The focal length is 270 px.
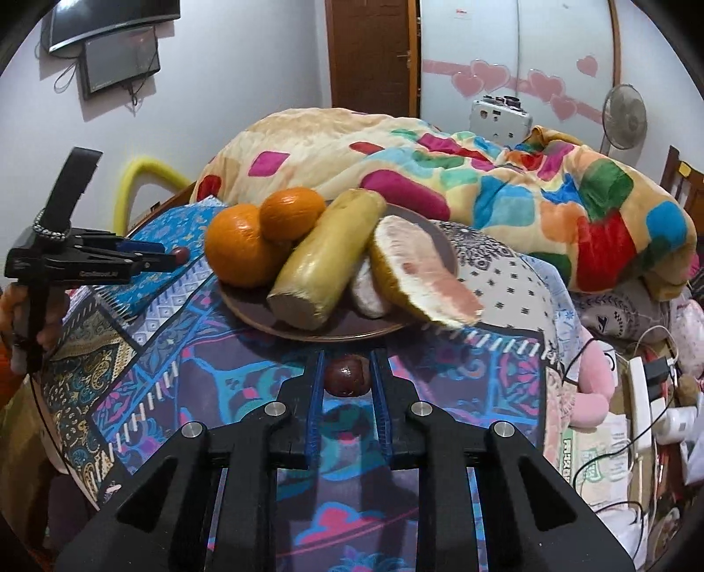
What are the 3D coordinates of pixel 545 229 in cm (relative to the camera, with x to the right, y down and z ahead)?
(34.0, -10.4, 35.8)

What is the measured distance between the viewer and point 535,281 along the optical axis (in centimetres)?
20.3

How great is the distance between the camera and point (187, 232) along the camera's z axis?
299mm

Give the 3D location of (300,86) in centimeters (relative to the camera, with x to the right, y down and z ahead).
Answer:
(-38.4, -181.7, 187.9)

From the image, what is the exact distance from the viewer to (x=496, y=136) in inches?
46.96

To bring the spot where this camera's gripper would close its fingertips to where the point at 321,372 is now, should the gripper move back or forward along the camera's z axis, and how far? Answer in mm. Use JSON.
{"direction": "back", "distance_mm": 26}

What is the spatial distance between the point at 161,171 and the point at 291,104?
1.382m

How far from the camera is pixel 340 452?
12.3cm

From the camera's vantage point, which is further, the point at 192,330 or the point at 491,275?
the point at 491,275

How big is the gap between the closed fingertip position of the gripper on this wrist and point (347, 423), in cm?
3.5

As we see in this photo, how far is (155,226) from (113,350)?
0.250 metres

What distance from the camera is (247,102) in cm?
143.8

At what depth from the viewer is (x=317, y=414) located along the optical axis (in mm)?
83

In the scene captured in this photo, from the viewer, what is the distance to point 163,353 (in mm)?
169

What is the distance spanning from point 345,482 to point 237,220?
17.2cm

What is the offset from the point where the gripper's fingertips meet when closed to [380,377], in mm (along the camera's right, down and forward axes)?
(12, -5, -33)

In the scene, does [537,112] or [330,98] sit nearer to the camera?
[537,112]

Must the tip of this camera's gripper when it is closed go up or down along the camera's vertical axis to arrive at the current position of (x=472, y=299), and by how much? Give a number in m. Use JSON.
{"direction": "up", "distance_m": 0.032}

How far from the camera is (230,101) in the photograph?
1.311m

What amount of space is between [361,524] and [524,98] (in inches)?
84.00

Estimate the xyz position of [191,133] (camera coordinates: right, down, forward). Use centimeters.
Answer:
(-84.5, -87.7, 114.6)

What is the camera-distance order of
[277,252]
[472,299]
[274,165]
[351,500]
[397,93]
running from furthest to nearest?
[397,93]
[274,165]
[277,252]
[472,299]
[351,500]

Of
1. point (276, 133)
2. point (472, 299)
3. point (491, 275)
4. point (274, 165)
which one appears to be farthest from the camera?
point (276, 133)

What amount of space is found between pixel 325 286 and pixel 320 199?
2.51 inches

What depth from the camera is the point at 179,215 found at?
0.351 metres

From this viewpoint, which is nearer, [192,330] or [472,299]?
[472,299]

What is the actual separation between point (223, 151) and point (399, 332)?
2.441 ft
